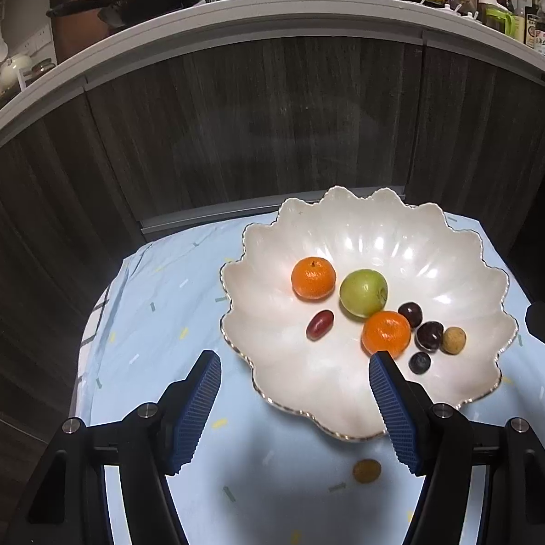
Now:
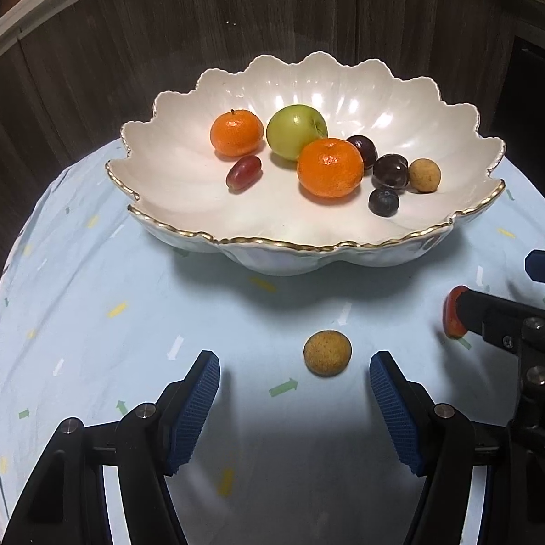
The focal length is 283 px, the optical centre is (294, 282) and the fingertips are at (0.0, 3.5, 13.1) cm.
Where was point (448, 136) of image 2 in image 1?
[480, 300]
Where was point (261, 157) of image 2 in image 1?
[333, 309]
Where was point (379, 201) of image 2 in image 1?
[416, 364]
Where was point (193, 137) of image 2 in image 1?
[275, 271]
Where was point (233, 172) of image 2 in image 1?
[312, 325]
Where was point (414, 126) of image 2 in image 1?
[455, 282]
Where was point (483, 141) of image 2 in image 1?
[504, 317]
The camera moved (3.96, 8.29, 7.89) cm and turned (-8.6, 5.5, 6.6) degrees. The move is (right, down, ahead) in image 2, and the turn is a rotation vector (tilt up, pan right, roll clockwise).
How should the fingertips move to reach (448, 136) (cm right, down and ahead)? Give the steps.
Same point in image 1: (480, 300)
Lens distortion: too large to triangulate
Depth: about 19.4 cm
Right of the camera: about 13.4 cm
Down from the camera: about -12.7 cm
Offset = (right, down, depth) - fingertips = (13.4, -12.7, 19.4) - (0.0, 3.5, 13.1) = (13.4, -16.2, 6.3) cm
Between the fingers? no
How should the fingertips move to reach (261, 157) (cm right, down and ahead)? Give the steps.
Same point in image 1: (333, 309)
Lens distortion: too large to triangulate
Depth: about 23.0 cm
Right of the camera: about -2.9 cm
Down from the camera: about -11.0 cm
Offset = (right, down, depth) - fingertips = (-2.9, -11.0, 23.0) - (0.0, 3.5, 13.1) = (-2.9, -14.5, 9.9) cm
Between the fingers? no
